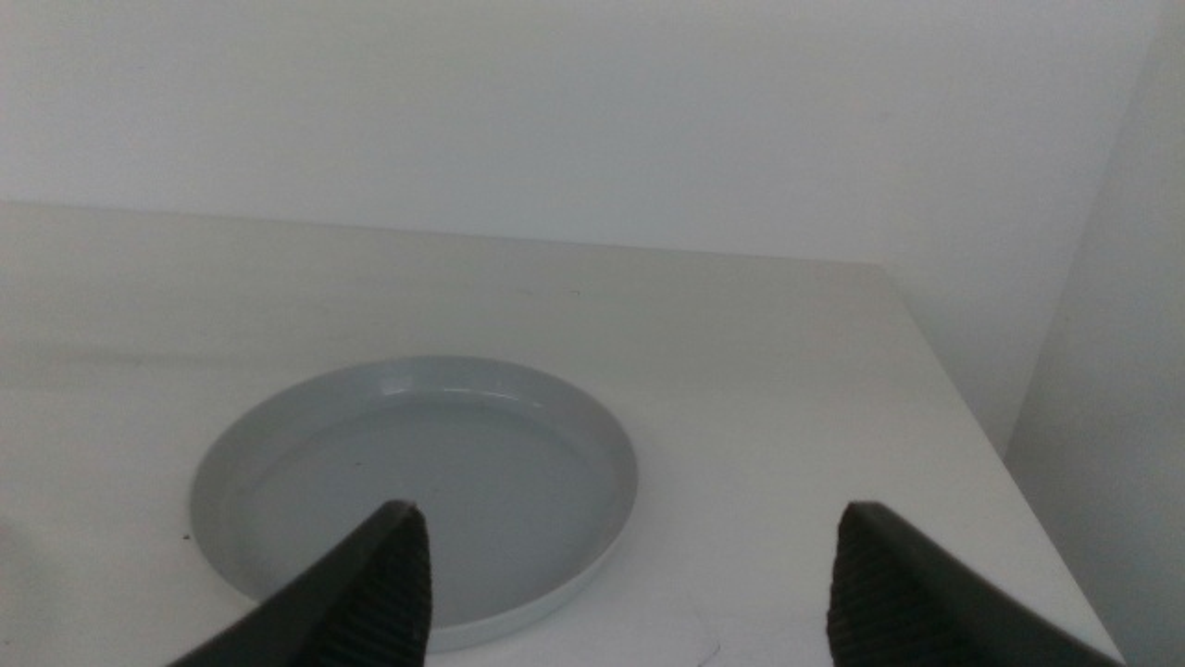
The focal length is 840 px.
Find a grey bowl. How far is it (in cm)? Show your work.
Location: (458, 434)
Opposite edges: (223, 434), (609, 546)
Size in pixels = √((609 − 223)² + (546 − 434)²) = 402 px
Actual size ≈ 18.5 cm
Depth = focal length × actual size / size in pixels = 840 × 18.5 / 402 = 38.7 cm
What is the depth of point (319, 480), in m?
0.39
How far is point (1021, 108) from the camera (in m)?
0.60
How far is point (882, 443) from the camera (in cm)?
45.3
